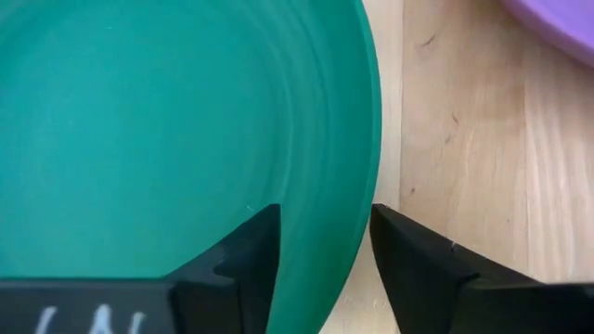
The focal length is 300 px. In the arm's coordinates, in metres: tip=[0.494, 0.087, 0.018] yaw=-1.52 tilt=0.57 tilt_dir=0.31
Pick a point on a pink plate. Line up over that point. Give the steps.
Pink plate: at (560, 18)
Where the gripper would land: (329, 223)
Error right in the image ≈ 0.084 m
Error up in the image ≈ 0.070 m
Image right, in the arm's axes = (cos(yaw), sin(yaw)) = (cos(-1.52), sin(-1.52)) = (0.051, -0.999)
Image up, in the arm's axes = (-sin(yaw), cos(yaw)) = (0.999, 0.051)
Move = error right × image right + error up × image up = 0.084 × (0.051, -0.999) + 0.070 × (0.999, 0.051) = (0.074, -0.080) m
New position = tip + move = (0.494, 0.087) + (0.074, -0.080) = (0.568, 0.007) m
Distance to move = √(0.074² + (-0.080)²) = 0.109 m
Lined up before moving (within 0.02 m)? 0.109 ≥ 0.02, so no
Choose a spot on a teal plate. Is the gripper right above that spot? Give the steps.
Teal plate: at (190, 106)
Where the gripper would land: (329, 223)
Error right in the image ≈ -0.063 m
Error up in the image ≈ 0.054 m
Image right, in the arm's axes = (cos(yaw), sin(yaw)) = (cos(-1.52), sin(-1.52)) = (0.051, -0.999)
Image up, in the arm's axes = (-sin(yaw), cos(yaw)) = (0.999, 0.051)
Move = error right × image right + error up × image up = -0.063 × (0.051, -0.999) + 0.054 × (0.999, 0.051) = (0.051, 0.066) m
New position = tip + move = (0.494, 0.087) + (0.051, 0.066) = (0.545, 0.153) m
Distance to move = √(0.051² + 0.066²) = 0.083 m
Lined up (within 0.02 m)? 0.083 ≥ 0.02, so no
